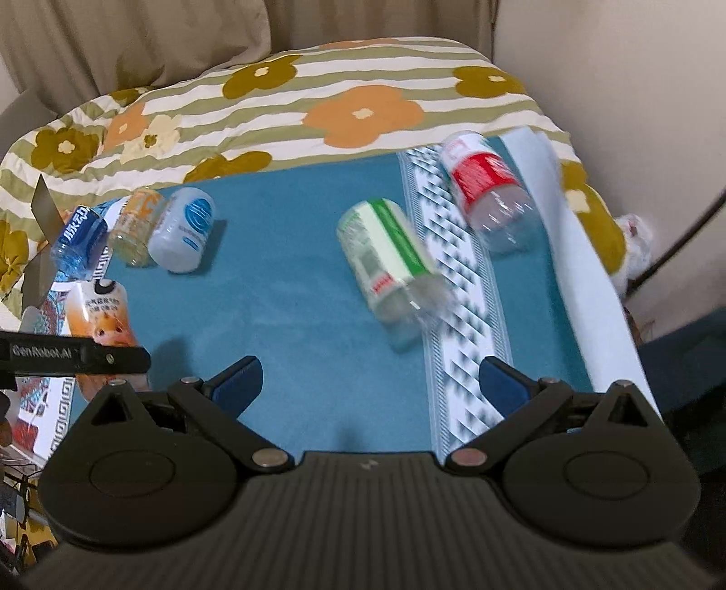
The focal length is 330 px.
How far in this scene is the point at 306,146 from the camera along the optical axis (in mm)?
712

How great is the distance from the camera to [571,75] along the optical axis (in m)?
0.694

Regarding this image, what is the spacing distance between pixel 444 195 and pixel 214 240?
0.845 ft

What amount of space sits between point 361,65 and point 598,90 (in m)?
0.692

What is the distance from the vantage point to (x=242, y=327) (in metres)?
0.290

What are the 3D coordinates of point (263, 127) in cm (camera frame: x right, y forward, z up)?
(-26.3, 77.0, 38.4)

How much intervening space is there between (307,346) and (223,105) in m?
0.923

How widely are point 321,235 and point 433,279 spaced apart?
0.467ft

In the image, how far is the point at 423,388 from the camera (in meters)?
0.250

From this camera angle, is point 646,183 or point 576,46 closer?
point 646,183

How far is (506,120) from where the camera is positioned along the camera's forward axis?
2.151ft

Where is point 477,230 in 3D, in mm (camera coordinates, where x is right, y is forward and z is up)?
(103, 303, 46)

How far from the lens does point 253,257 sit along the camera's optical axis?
1.083 ft

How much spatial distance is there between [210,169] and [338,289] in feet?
1.987

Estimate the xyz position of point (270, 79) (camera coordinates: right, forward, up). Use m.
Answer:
(-0.299, 0.888, 0.619)

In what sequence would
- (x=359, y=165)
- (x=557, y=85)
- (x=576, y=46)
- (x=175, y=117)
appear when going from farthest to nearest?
(x=175, y=117) → (x=557, y=85) → (x=576, y=46) → (x=359, y=165)

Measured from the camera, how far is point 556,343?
250mm

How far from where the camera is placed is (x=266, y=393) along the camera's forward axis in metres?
0.257

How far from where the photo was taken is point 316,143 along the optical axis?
0.713 meters

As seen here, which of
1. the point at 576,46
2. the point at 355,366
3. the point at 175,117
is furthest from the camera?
the point at 175,117

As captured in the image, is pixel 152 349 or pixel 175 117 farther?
pixel 175 117

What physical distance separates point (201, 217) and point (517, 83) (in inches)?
36.00

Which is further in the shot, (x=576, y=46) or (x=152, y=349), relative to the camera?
(x=576, y=46)
